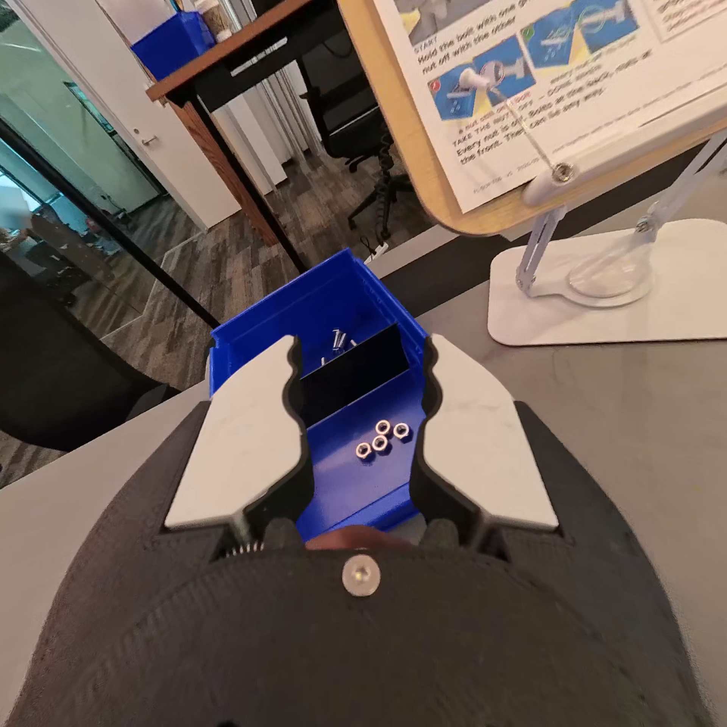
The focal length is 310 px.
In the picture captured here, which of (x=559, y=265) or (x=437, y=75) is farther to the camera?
(x=559, y=265)

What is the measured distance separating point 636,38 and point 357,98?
213.4 centimetres

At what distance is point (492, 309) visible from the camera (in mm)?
368

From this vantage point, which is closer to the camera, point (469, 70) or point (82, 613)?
point (82, 613)

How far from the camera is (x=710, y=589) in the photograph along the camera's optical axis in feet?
0.603

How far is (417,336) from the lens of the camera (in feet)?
0.888

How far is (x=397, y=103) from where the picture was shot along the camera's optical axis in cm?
21.3

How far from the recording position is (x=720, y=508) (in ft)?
0.662

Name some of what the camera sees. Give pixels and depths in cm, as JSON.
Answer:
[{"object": "instruction sheet", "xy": [531, 90], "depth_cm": 20.0}, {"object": "black divider", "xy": [354, 373], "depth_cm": 33.8}, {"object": "desk", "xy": [220, 70], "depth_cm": 110.0}, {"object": "small blue bin", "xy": [283, 314], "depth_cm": 41.5}]

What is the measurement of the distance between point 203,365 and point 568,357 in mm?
2036

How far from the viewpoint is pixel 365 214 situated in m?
2.260

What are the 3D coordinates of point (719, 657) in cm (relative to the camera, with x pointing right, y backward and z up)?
(19.7, -16.9, -16.3)

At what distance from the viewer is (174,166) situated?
319.6 centimetres

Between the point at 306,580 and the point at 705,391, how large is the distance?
1.122 feet

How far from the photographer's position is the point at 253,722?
36 millimetres

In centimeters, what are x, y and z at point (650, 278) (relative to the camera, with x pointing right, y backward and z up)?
(29.1, -30.9, 8.7)

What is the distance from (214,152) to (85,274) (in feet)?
11.168

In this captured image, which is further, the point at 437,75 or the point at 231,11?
the point at 231,11
